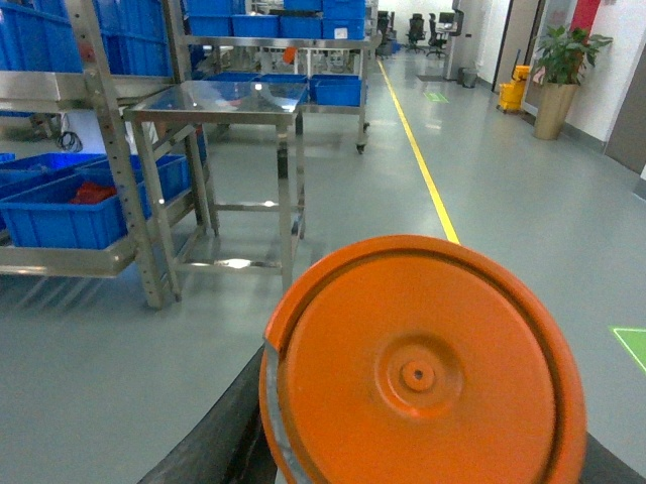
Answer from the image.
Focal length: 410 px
Along the camera's viewing axis, the surface at x=369, y=356 is 7 cm out.
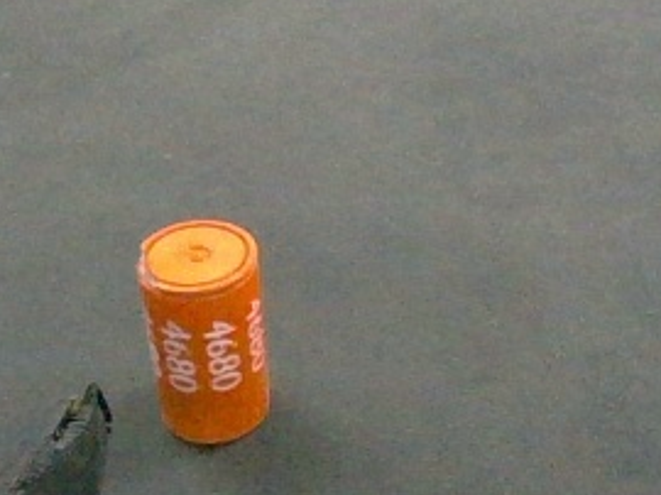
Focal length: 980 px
Along the camera's viewing axis, the orange cap at pixel x=204, y=334 is 37 cm out.
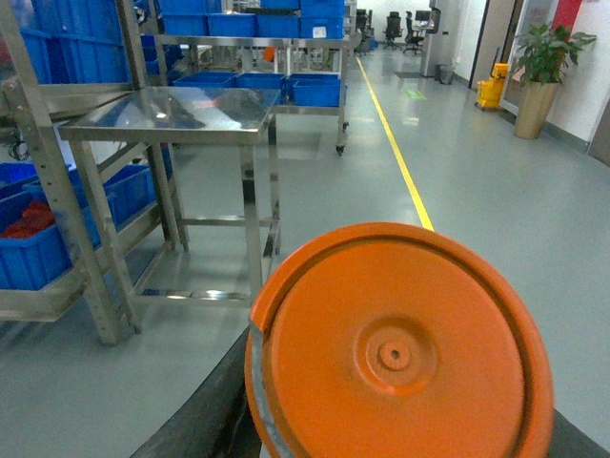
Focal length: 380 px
Along the camera's viewing axis, the round orange cap at pixel x=396, y=354 is 7 cm out.
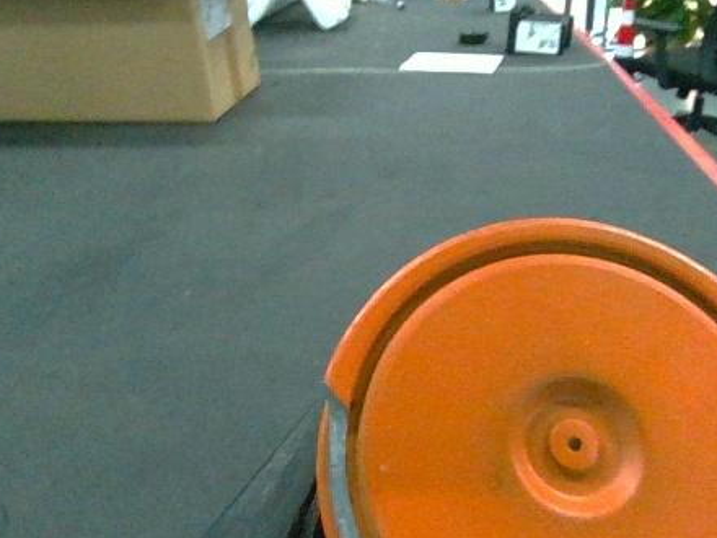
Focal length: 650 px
Along the camera's viewing axis, the round orange cap at pixel x=580, y=434 is 7 cm out.
